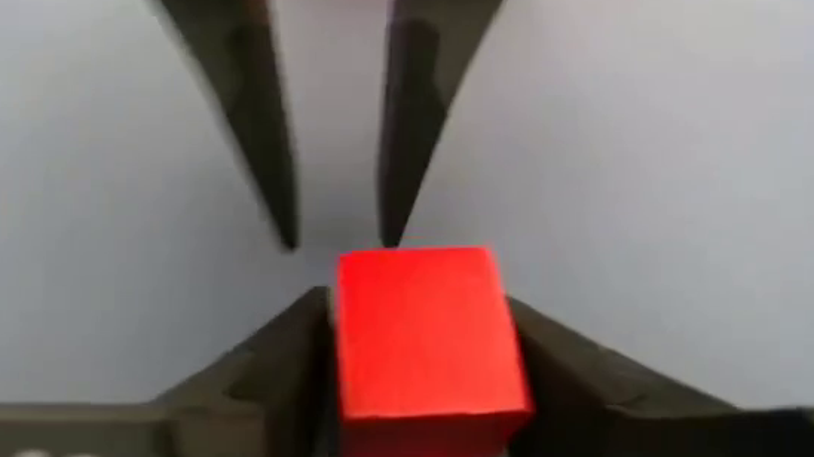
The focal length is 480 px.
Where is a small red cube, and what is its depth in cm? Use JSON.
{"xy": [435, 401], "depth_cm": 7.4}
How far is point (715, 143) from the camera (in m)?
0.154
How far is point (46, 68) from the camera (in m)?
0.171
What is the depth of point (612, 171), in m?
0.146
